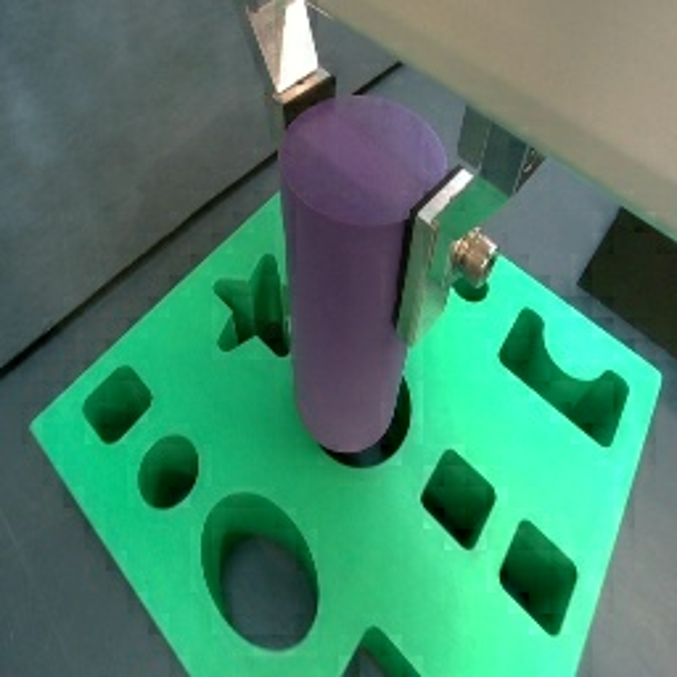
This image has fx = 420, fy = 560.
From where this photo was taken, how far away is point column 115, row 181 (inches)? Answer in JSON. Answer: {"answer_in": 11.4}
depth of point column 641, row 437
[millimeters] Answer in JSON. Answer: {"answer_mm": 204}
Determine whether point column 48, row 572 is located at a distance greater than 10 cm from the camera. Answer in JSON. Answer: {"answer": true}
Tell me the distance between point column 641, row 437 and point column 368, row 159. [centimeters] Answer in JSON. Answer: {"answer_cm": 18.3}
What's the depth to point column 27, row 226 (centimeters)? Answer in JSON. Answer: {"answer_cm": 26.1}
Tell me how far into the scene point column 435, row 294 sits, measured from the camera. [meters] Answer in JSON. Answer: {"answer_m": 0.122}
